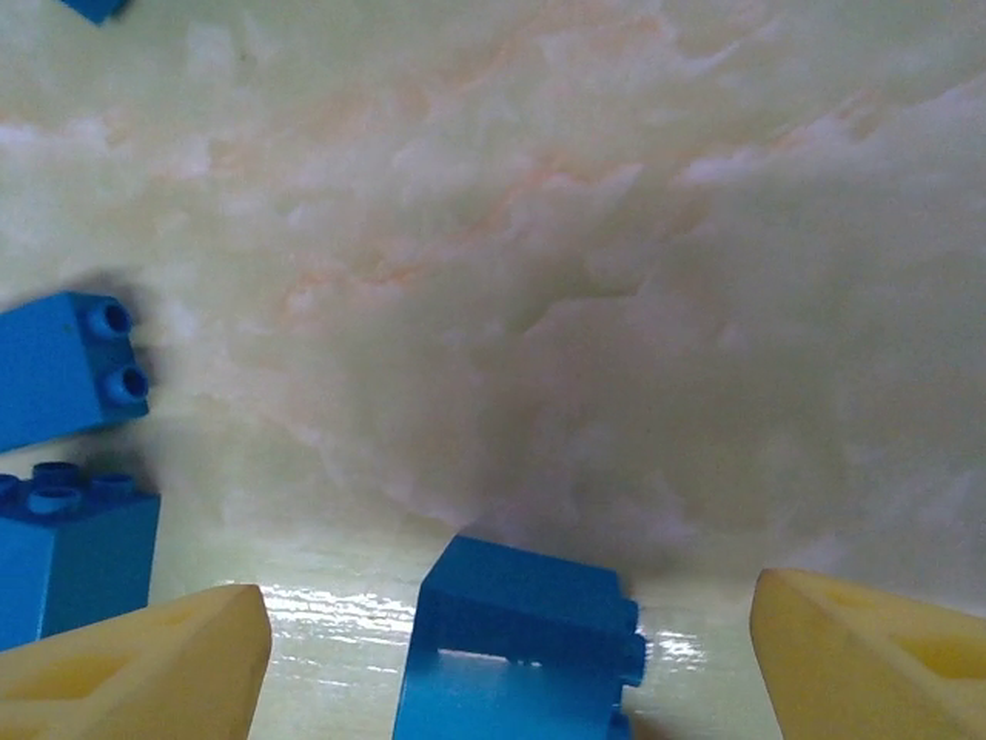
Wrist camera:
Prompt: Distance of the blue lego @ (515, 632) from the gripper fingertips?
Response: 1.8 cm

